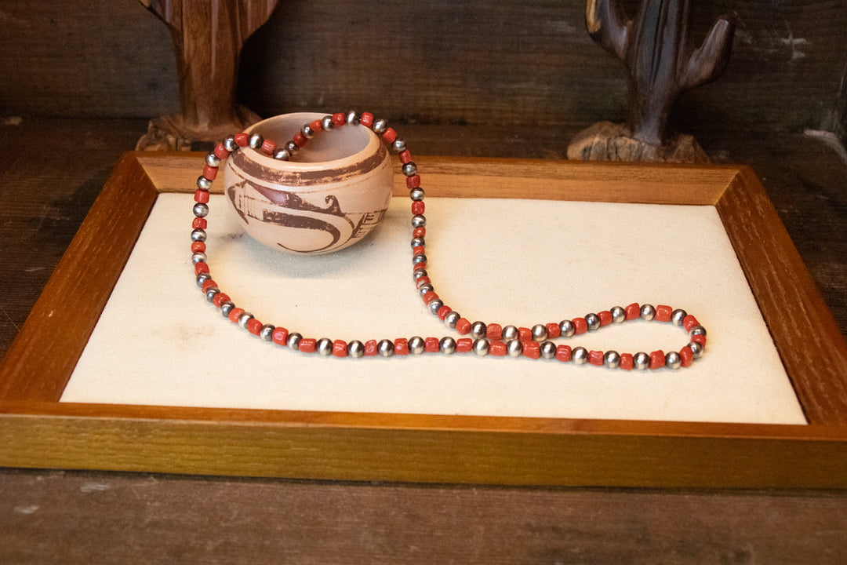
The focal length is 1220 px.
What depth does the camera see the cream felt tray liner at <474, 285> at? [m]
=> 0.684 m
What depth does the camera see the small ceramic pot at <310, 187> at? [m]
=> 0.635 m
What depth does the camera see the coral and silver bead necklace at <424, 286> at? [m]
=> 0.669 m
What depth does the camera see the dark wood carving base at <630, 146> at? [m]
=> 0.819 m
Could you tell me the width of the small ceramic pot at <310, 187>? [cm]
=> 8.9 cm
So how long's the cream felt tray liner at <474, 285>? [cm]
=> 35.8 cm
